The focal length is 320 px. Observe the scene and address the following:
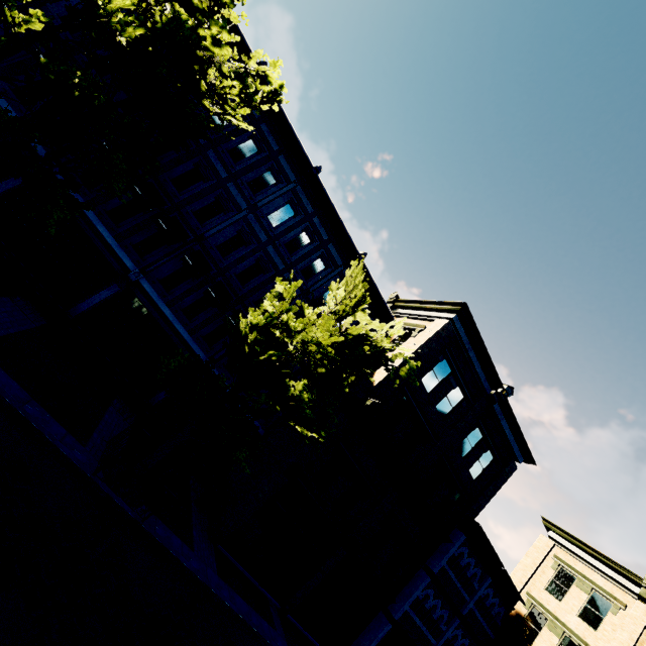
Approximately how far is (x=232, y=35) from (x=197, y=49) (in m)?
1.08

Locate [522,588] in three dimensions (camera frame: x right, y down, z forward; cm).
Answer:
(1267, 1691, 2053)

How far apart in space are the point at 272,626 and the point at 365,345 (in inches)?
444

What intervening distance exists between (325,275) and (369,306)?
3321mm

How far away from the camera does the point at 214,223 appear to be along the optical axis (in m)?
15.4

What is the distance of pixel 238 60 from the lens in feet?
49.0

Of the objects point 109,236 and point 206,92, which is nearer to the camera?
point 206,92

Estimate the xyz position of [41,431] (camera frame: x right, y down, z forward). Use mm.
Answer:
(-6908, 2667, 7938)

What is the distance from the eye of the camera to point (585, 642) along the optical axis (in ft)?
56.7

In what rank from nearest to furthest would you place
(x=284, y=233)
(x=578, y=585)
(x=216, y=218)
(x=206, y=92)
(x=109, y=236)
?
(x=206, y=92) < (x=109, y=236) < (x=216, y=218) < (x=284, y=233) < (x=578, y=585)

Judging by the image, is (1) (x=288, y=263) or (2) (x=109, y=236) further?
(1) (x=288, y=263)

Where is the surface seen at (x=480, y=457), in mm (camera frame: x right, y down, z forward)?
(9101, 7764, 18609)

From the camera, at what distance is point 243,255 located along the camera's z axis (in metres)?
15.9

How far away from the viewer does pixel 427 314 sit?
1783cm

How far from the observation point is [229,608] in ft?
33.8

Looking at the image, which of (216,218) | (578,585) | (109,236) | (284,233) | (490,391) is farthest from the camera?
(578,585)

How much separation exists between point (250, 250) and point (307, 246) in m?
3.09

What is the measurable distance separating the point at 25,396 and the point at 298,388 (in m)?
7.22

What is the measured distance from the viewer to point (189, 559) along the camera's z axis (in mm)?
10039

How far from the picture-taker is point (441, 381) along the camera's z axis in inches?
656

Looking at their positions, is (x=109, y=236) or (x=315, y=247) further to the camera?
(x=315, y=247)

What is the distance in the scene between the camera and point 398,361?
15.3 meters

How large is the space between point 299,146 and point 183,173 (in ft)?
18.6
